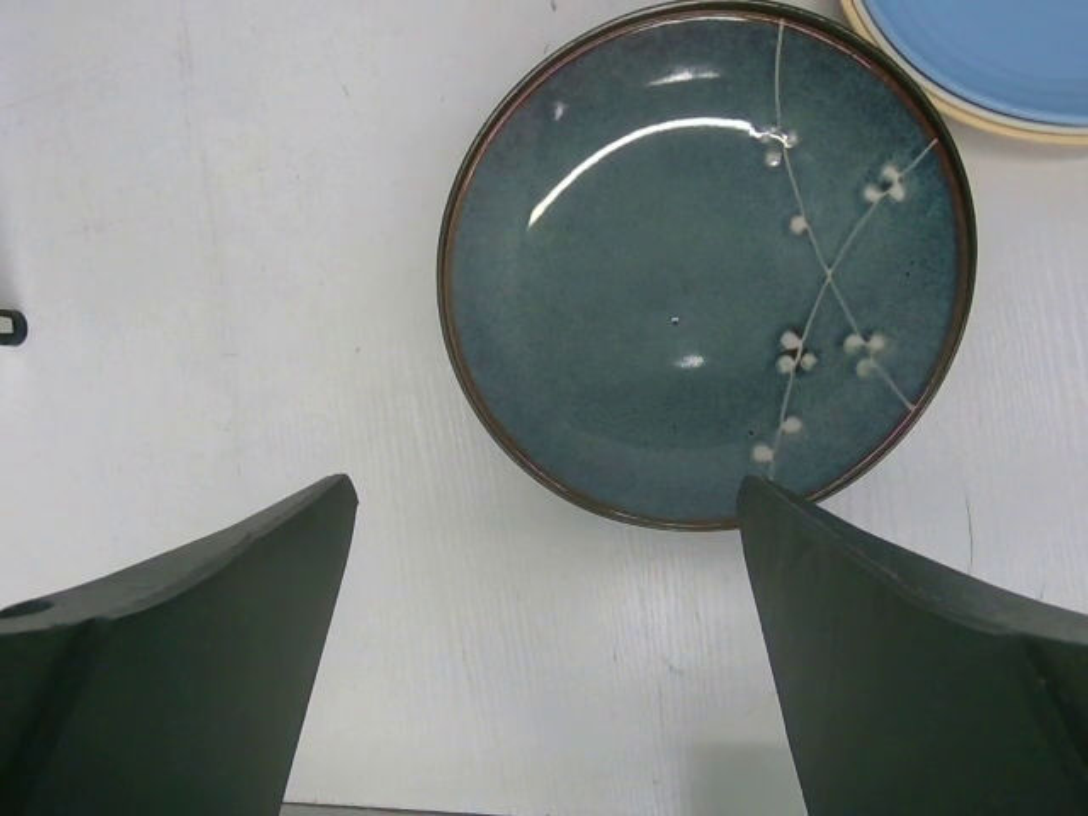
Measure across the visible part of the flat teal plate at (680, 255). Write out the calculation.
True span ≈ 21.9 cm
Edge pixels: (445, 343), (967, 183)
Span in pixels = √((967 − 445)² + (343 − 183)²) = 546 px
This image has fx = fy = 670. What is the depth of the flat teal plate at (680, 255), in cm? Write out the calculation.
Depth = focal length × true span ÷ span in pixels = 670 × 21.9 ÷ 546 = 26.9 cm
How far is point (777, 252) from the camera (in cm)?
28.2
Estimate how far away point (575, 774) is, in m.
0.341
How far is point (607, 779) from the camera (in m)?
0.336
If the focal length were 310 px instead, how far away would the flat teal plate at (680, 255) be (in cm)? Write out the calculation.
Depth = focal length × true span ÷ span in pixels = 310 × 21.9 ÷ 546 = 12.4 cm
